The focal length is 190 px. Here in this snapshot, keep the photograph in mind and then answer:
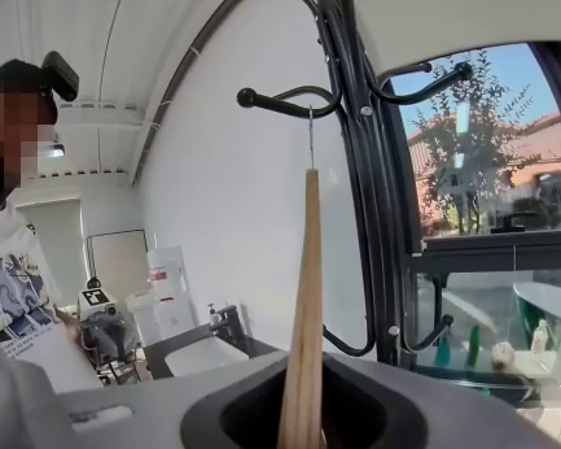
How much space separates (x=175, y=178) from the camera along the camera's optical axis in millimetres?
1577

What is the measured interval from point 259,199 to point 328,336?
57.6 cm

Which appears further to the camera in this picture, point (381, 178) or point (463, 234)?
point (463, 234)

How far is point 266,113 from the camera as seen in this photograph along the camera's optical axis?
0.722m

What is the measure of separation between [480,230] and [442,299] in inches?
16.66

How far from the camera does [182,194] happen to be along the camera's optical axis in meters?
1.463

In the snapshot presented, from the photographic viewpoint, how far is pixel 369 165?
18.9 centimetres

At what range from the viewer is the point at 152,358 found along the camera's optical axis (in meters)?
0.762

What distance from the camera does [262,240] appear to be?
30.14 inches

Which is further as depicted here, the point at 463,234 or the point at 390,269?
the point at 463,234

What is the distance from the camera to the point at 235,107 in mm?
887

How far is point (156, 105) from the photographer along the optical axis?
1758mm

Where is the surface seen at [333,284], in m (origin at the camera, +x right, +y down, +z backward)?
(0.153, 0.174, -0.533)

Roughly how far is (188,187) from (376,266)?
1411mm

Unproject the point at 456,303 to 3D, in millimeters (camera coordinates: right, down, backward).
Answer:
(814, 344, -644)

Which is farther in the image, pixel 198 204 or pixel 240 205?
pixel 198 204

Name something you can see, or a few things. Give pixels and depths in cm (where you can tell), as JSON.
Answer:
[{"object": "hanger", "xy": [306, 309]}, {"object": "rack", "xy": [283, 101], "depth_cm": 20.1}]

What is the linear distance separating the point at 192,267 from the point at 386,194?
1.494m
